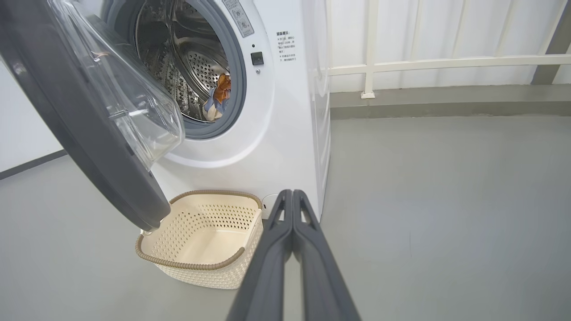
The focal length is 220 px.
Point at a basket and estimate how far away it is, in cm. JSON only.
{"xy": [201, 241], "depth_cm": 63.4}
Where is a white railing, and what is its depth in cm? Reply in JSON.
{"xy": [446, 62], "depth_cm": 101.3}
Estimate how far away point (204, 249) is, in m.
0.610
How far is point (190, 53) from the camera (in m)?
0.676
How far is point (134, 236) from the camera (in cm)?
68.6
